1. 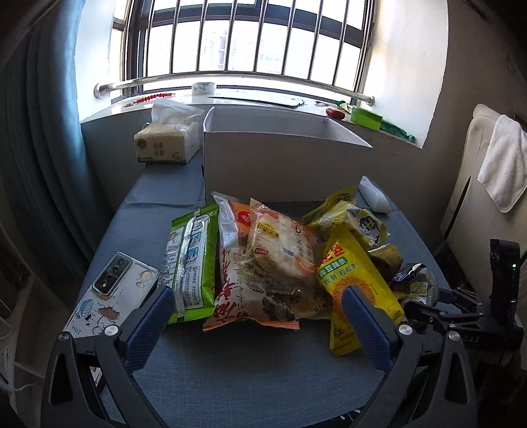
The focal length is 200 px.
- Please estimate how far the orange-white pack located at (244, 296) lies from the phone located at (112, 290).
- 0.150 metres
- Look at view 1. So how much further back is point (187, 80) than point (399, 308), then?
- 0.578 metres
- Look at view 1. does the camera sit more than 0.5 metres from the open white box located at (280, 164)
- no
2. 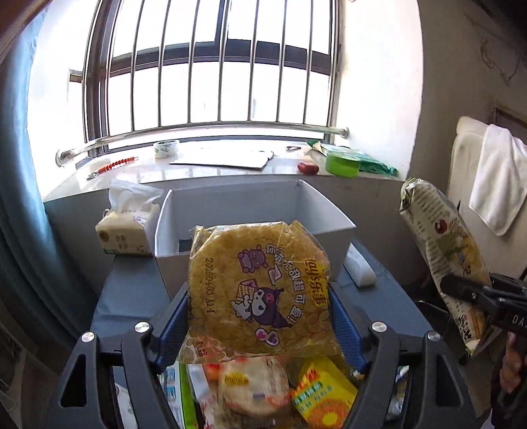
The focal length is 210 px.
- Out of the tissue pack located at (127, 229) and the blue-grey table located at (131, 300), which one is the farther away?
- the tissue pack
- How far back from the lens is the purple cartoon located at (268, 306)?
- 0.094 metres
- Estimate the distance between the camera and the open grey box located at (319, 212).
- 0.397 metres
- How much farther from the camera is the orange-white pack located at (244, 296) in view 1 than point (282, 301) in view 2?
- 0.063 metres
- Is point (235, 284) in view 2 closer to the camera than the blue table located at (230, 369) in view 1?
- yes
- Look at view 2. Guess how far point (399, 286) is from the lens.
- 0.337 metres
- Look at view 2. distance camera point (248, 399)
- 0.127 metres
